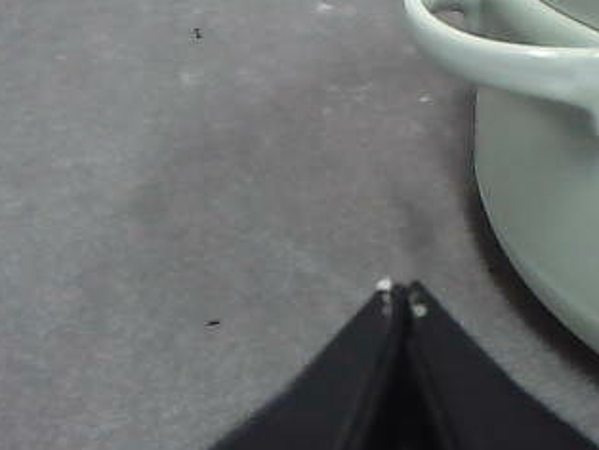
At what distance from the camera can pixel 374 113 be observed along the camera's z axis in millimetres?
409

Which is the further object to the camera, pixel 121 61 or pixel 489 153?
pixel 121 61

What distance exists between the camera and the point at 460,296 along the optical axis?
302mm

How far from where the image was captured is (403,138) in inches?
15.29

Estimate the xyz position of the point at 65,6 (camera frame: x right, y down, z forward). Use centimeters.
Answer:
(-14.8, -13.9, 56.2)

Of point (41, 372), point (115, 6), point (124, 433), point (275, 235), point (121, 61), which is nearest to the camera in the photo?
point (124, 433)

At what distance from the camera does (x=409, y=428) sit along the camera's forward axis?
0.12 meters

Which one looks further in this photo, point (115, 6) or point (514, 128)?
point (115, 6)

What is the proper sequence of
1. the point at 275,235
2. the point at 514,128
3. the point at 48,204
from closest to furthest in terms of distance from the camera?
the point at 514,128 → the point at 275,235 → the point at 48,204

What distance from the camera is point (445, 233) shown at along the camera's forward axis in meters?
0.33

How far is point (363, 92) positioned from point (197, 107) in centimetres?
8.3

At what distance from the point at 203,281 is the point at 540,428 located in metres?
0.25

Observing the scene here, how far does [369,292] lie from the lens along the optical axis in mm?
310

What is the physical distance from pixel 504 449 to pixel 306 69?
0.38 metres

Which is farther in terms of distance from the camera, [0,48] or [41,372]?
[0,48]

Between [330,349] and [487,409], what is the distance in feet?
0.08

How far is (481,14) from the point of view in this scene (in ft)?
0.79

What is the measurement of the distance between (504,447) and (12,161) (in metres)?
0.37

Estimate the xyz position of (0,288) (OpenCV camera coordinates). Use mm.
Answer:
(-109, 23, 340)

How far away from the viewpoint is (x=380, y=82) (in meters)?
0.43

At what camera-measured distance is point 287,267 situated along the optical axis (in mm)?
327

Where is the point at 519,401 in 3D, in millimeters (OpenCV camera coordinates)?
(24, 19, 93)

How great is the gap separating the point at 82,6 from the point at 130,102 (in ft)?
0.47
